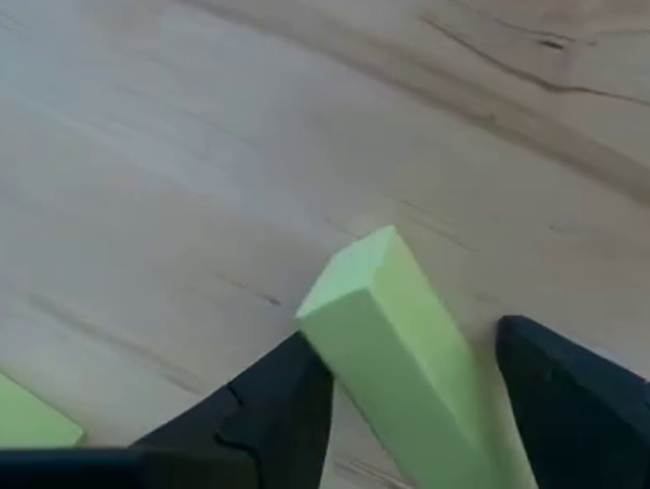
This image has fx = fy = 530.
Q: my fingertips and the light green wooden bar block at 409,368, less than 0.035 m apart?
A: Yes.
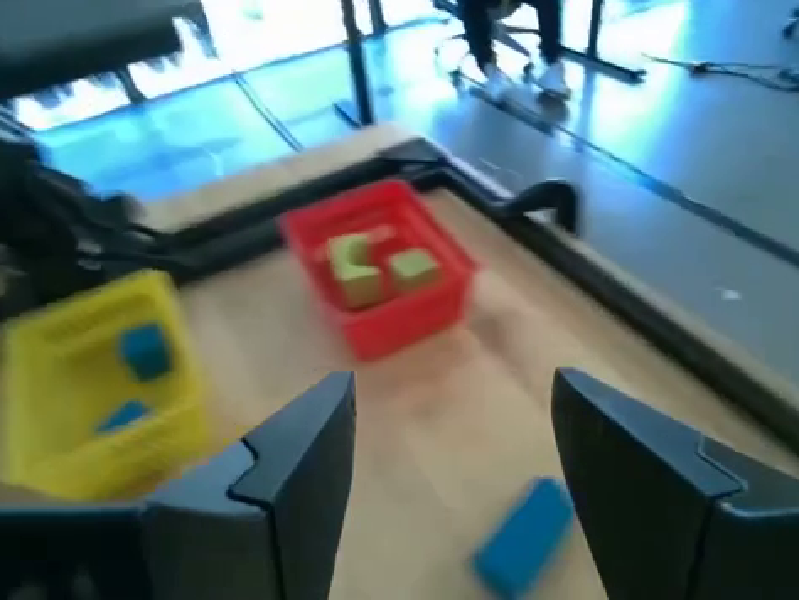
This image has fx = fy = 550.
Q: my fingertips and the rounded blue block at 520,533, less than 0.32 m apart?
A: Yes.
